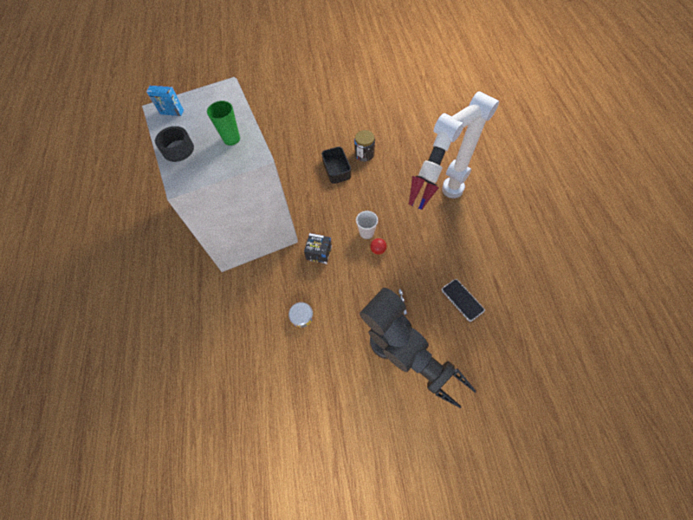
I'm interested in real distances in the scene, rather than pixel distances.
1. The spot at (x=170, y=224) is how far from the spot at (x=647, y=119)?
7.1 ft
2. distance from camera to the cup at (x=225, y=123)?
3.5 ft
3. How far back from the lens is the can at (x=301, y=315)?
4.4 ft
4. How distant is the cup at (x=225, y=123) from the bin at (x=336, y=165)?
2.3 ft
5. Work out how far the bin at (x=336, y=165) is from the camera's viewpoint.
5.6 ft
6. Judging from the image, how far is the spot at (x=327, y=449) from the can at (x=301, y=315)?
1.4 ft
